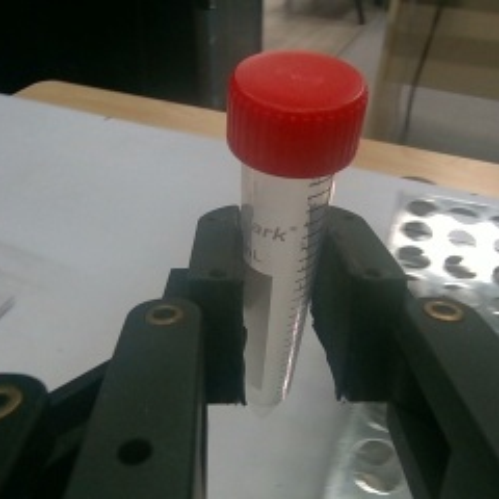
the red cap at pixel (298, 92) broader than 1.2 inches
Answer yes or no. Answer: no
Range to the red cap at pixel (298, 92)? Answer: around 6.2 centimetres
